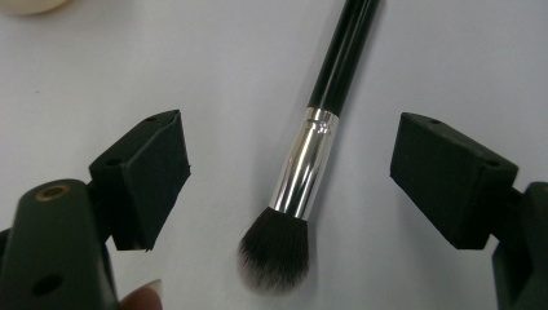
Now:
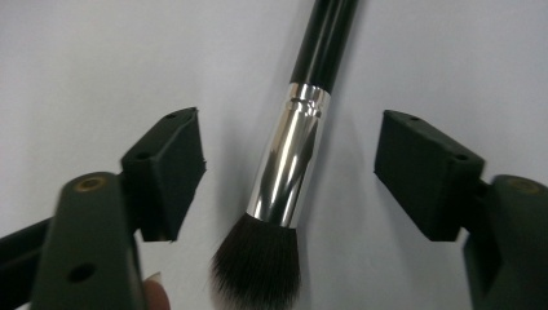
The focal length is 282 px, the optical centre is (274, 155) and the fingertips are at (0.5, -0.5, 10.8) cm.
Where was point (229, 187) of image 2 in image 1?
[255, 188]
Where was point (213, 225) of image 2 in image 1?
[241, 217]
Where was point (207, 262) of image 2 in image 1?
[235, 245]
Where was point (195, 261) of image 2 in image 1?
[225, 246]
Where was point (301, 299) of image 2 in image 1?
[309, 282]
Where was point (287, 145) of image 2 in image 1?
[303, 154]
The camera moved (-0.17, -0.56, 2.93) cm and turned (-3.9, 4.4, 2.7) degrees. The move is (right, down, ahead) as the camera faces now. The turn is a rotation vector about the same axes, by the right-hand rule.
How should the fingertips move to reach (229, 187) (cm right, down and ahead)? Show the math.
Match in image 1: (255, 188)
Lens distortion: small
Corrected for the turn = (255, 188) rotated by (3.9, -4.4, -2.7) degrees = (234, 170)
Parallax in y = 170 - 187 = -17 px
Pixels from centre = 170 - 155 = 15 px
Depth = (focal length · move down - pixels from centre · move ahead) / parallax = (282 · (-0.56) - 15 · 2.93) / (-17) = (-157.92 - 43.95) / (-17) = -201.87 / (-17) = 11.9 cm
Right of the camera = (x - centre x) · depth / focal length = (229 - 274) · 11.9 / 282 = -1.9 cm
Down from the camera = (y - centre y) · depth / focal length = (187 - 155) · 11.9 / 282 = 1.4 cm
Offset = (right, down, depth) - fingertips = (-1.9, 1.4, 11.9) - (0.5, -0.5, 10.8) = (-2.4, 1.9, 1.1) cm
Between the fingers? no
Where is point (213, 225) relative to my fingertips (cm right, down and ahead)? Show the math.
Match in image 1: (241, 217)
Lens distortion: small
Corrected for the turn = (241, 217) rotated by (3.9, -4.4, -2.7) degrees = (222, 200)
Parallax in y = 200 - 225 = -25 px
Pixels from centre = 200 - 155 = 45 px
Depth = (focal length · move down - pixels from centre · move ahead) / parallax = (282 · (-0.56) - 45 · 2.93) / (-25) = (-157.92 - 131.85) / (-25) = -289.77 / (-25) = 11.6 cm
Right of the camera = (x - centre x) · depth / focal length = (213 - 274) · 11.6 / 282 = -2.5 cm
Down from the camera = (y - centre y) · depth / focal length = (225 - 155) · 11.6 / 282 = 2.9 cm
Offset = (right, down, depth) - fingertips = (-2.5, 2.9, 11.6) - (0.5, -0.5, 10.8) = (-3.0, 3.4, 0.8) cm
Between the fingers? no
